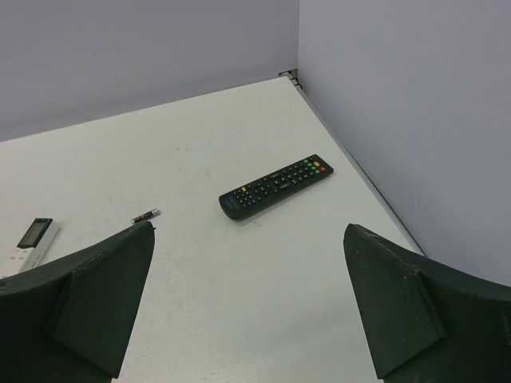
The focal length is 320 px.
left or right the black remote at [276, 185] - right
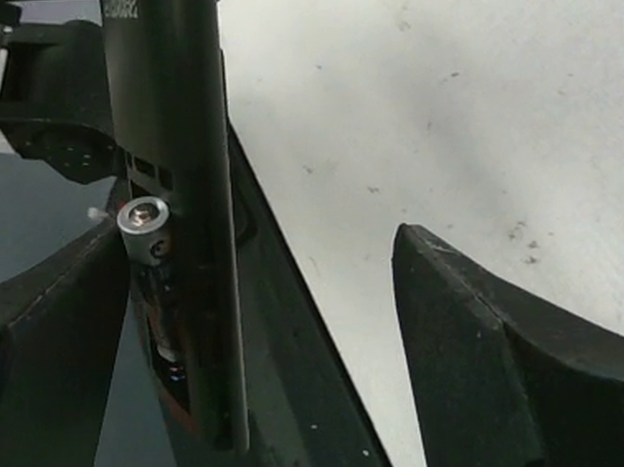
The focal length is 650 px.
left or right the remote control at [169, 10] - left
